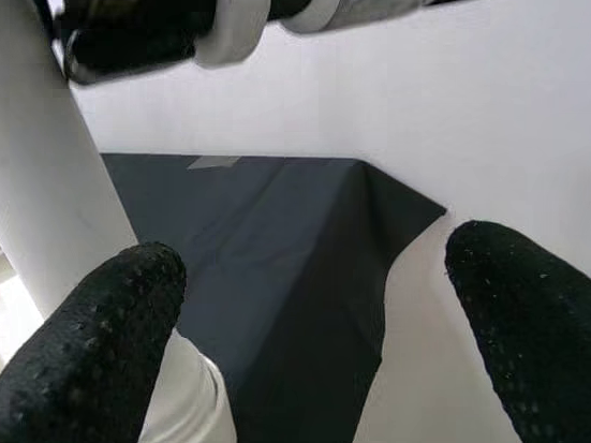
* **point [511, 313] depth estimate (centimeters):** 8
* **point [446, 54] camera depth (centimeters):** 45
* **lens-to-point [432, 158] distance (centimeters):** 51
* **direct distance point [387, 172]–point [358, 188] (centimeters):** 5
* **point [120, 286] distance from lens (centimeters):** 7
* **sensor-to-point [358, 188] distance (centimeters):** 51
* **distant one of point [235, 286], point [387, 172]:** point [387, 172]
